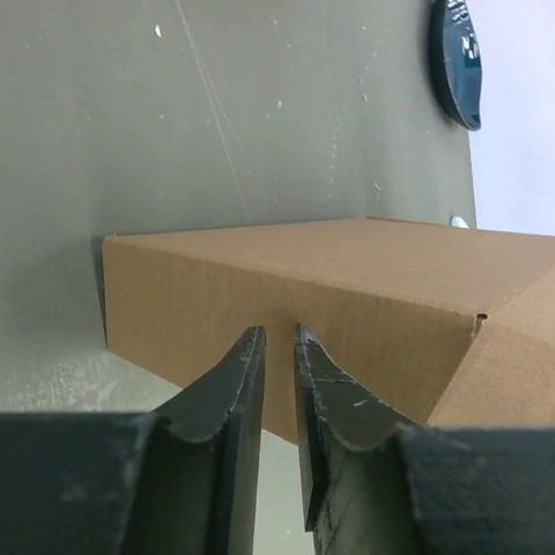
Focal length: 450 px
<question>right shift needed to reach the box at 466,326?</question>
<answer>Yes</answer>
